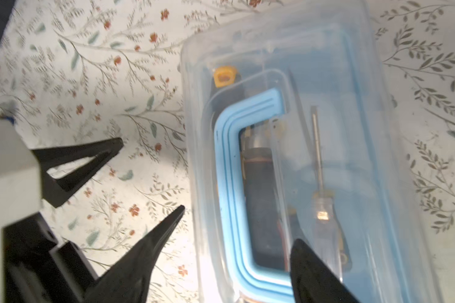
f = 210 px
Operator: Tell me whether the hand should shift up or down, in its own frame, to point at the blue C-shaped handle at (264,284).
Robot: down
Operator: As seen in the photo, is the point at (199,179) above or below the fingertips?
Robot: above
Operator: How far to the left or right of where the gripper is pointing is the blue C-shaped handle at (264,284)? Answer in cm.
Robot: right by 2.9 centimeters
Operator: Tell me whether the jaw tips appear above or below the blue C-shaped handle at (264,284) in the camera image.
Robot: above
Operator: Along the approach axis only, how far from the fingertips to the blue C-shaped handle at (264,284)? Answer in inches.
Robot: ~0.6 inches
